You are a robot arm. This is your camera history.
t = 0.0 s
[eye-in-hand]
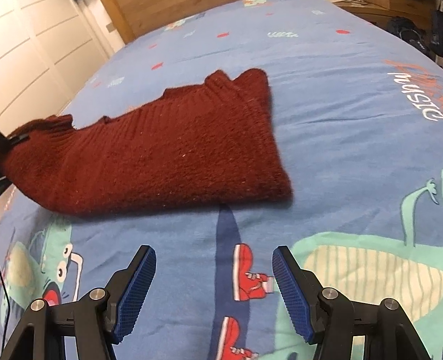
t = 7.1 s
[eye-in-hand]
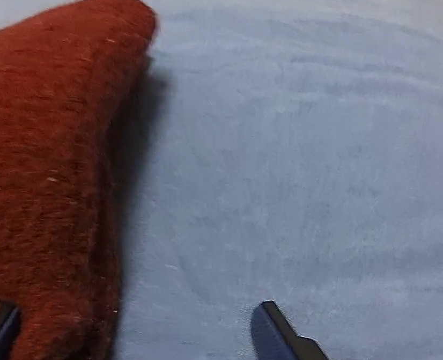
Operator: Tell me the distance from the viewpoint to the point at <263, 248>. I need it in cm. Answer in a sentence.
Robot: Relative to the camera, the point at <263, 248> sits at a depth of 12.1cm.
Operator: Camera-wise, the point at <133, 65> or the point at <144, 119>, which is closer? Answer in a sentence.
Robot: Of the point at <133, 65> and the point at <144, 119>, the one in front from the camera's view is the point at <133, 65>.
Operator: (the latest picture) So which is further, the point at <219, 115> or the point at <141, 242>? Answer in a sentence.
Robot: Measured from the camera, the farther of the point at <219, 115> and the point at <141, 242> is the point at <219, 115>.
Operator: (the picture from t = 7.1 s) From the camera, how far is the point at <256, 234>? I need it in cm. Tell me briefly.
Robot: From the lens, the point at <256, 234> is about 12.5cm away.
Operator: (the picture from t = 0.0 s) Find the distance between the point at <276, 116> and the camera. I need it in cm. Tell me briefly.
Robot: The depth of the point at <276, 116> is 27.4cm.
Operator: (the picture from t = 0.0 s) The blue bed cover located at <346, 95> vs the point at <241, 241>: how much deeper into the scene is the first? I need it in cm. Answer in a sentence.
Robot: The blue bed cover located at <346, 95> is more remote from the camera than the point at <241, 241> by 7.9cm.
